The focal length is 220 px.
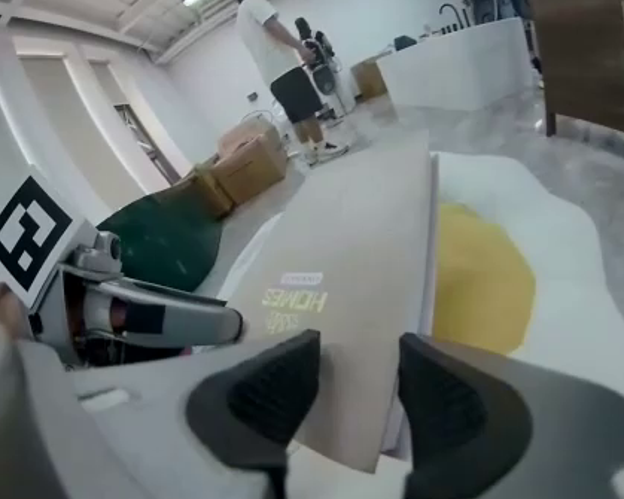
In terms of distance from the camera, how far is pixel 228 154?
7.043ft

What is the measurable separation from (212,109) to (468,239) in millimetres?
4512

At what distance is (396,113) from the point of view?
5.959ft

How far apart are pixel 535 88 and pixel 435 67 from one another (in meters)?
0.78

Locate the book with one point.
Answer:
(358, 274)

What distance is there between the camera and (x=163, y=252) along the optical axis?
118.9cm

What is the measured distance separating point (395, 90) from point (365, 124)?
0.52 meters

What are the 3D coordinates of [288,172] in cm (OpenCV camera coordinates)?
(-25.5, -76.6, 219.0)

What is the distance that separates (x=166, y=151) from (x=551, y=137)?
3782 millimetres

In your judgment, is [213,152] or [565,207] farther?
[213,152]

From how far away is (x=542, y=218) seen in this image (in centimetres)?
26.6

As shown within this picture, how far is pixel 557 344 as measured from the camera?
6.65 inches

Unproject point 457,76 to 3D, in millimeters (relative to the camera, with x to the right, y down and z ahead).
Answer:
(921, -1148, 1021)

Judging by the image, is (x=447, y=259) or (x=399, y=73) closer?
(x=447, y=259)

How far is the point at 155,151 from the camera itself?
260.3 centimetres

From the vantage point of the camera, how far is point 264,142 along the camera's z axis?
192.5cm

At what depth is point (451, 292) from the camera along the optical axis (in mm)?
306

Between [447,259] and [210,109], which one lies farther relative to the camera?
[210,109]
